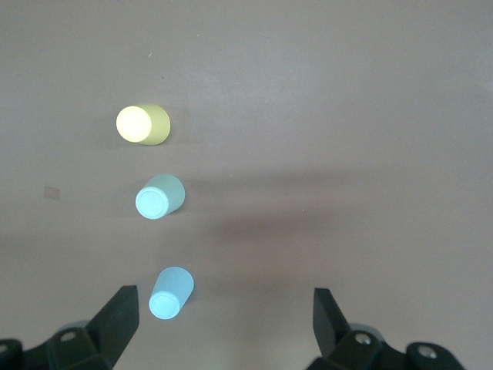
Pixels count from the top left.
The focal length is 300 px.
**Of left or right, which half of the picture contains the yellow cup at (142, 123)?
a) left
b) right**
a

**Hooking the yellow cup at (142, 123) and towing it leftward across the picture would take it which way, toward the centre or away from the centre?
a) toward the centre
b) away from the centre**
b

